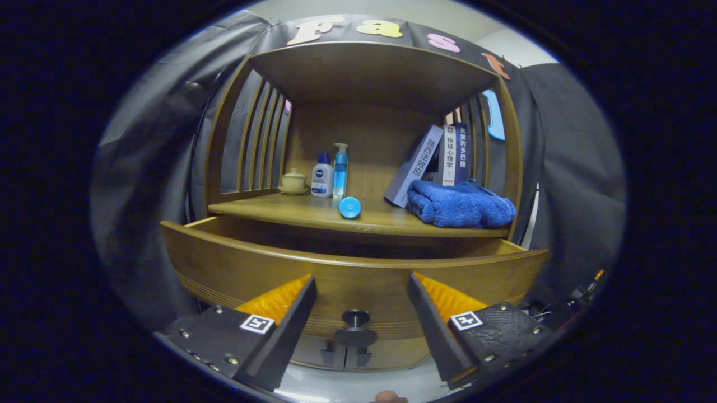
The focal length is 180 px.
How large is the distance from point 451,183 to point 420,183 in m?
0.126

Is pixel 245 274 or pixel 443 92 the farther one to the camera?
pixel 443 92

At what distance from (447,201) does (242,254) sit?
270 millimetres

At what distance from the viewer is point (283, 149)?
542 millimetres

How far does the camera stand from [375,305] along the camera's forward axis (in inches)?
5.89

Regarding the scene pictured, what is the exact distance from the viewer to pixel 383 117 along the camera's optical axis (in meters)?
0.559

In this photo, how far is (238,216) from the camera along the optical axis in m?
0.247

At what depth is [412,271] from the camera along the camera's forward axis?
0.148 meters

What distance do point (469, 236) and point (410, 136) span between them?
18.27 inches

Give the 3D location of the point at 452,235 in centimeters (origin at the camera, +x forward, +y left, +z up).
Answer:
(24.8, -13.3, -4.6)

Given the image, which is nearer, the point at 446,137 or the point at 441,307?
the point at 441,307

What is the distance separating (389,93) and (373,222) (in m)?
0.459

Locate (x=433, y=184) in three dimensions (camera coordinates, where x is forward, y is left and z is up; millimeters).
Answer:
(348, -141, 57)

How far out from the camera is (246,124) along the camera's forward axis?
1.004 feet

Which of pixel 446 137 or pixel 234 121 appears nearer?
pixel 446 137

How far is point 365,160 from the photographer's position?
586mm

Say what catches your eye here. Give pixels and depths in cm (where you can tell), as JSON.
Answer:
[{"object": "tall clear blue pump bottle", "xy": [339, 169]}, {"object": "wooden drawer", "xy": [252, 268], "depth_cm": 14.7}, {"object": "dark round knob", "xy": [355, 326]}, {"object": "wooden countertop", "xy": [302, 211]}, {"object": "wooden cabinet", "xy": [369, 73], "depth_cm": 32.8}, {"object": "small round blue ball", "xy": [349, 207], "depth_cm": 26.3}]

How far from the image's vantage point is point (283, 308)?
0.088m
